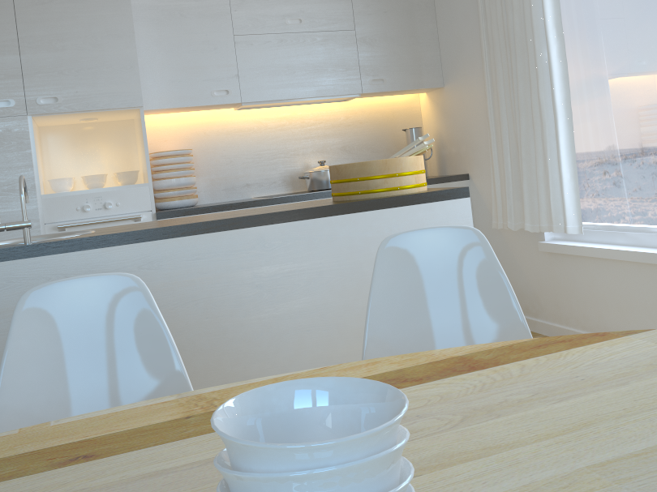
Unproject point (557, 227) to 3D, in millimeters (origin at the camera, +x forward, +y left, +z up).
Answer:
(3668, -1178, 96)

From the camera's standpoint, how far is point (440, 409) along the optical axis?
988 mm

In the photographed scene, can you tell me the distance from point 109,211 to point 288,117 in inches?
56.8

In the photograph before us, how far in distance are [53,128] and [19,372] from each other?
3.22 meters

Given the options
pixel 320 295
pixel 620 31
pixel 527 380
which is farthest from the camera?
pixel 620 31

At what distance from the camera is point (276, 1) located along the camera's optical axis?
438 cm

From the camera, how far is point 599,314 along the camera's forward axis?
364 cm

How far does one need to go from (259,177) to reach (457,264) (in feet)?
10.5

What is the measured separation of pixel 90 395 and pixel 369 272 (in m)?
1.19

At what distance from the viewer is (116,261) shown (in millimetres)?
2265

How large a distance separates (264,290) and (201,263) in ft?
0.75

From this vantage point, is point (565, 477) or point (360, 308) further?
point (360, 308)

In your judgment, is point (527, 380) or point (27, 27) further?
point (27, 27)

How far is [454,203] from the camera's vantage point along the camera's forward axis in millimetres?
2627

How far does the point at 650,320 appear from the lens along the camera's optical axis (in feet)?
10.8

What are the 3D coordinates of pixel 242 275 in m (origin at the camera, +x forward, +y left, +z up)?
(2.39, 0.28, -0.09)

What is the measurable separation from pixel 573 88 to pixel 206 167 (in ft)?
7.69

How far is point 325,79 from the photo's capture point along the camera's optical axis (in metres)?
4.52

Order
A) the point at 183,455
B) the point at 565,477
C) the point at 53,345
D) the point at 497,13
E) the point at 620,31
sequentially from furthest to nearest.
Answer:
the point at 497,13 → the point at 620,31 → the point at 53,345 → the point at 183,455 → the point at 565,477

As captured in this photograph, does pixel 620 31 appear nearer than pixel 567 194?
Yes

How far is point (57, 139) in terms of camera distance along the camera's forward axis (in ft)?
14.4

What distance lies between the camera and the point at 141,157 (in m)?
4.31

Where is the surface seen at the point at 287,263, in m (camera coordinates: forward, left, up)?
(2.44, 0.14, -0.06)
